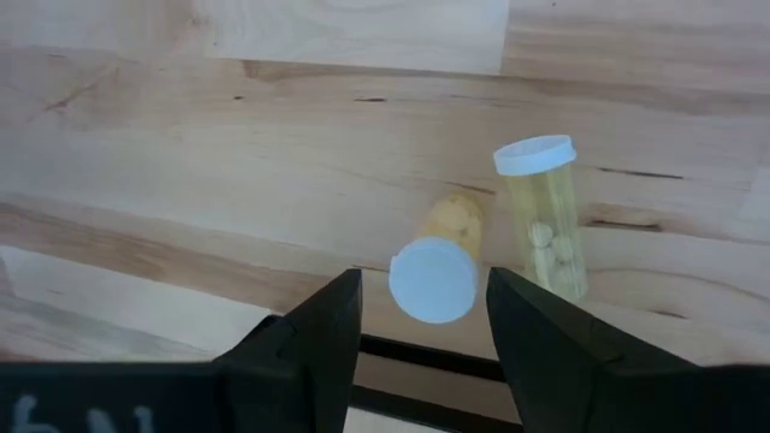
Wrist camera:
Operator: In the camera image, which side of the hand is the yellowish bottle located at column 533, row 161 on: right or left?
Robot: right
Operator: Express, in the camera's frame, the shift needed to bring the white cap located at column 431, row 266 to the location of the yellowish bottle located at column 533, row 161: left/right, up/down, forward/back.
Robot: 0.038 meters right, 0.034 meters up, 0.019 meters forward
